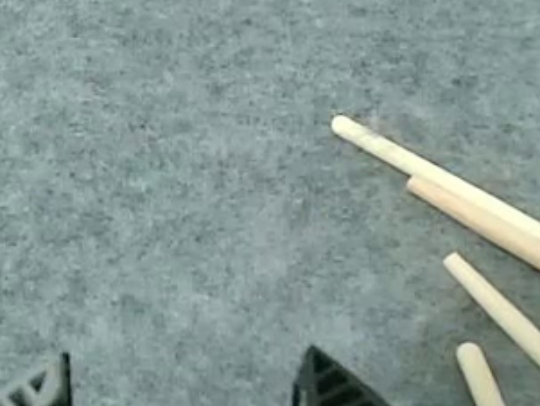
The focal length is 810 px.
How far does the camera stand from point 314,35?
233 mm

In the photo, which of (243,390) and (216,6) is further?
(216,6)

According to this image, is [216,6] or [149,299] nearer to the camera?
[149,299]

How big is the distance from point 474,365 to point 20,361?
100mm

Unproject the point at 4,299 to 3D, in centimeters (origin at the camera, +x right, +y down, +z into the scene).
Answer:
(-6.3, 2.3, 18.5)

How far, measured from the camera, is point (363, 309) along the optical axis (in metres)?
0.188

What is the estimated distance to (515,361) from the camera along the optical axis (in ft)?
0.600

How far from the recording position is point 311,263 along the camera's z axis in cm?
19.4

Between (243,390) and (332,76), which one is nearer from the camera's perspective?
(243,390)

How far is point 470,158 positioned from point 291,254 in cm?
5.2

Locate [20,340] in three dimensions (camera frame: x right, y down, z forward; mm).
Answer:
(-57, 31, 179)

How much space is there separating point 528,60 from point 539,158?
3.2 centimetres

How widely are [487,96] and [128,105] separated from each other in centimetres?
9.3

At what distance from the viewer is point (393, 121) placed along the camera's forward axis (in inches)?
8.53

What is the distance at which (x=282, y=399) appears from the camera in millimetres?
176

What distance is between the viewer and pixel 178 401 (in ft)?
0.573

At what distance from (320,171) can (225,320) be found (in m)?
0.047

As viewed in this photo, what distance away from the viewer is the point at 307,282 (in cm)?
19.1

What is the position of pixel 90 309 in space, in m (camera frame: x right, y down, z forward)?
(-0.042, 0.025, 0.185)

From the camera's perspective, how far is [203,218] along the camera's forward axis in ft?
0.653
